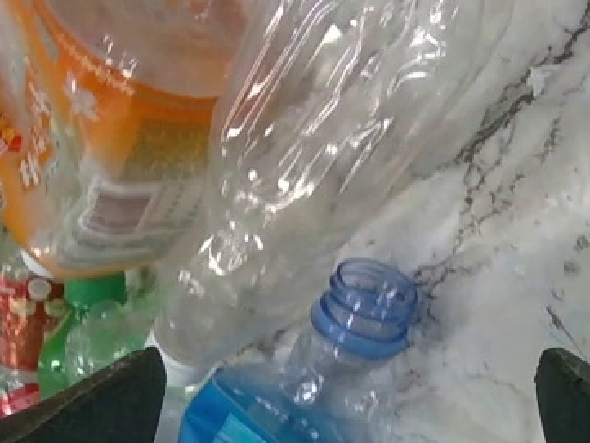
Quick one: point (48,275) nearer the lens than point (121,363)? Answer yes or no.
no
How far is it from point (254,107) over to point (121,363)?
2.9 inches
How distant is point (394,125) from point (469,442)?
4.4 inches
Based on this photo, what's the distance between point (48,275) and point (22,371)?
2.8 inches
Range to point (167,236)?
11.0 inches
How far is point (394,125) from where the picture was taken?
6.3 inches
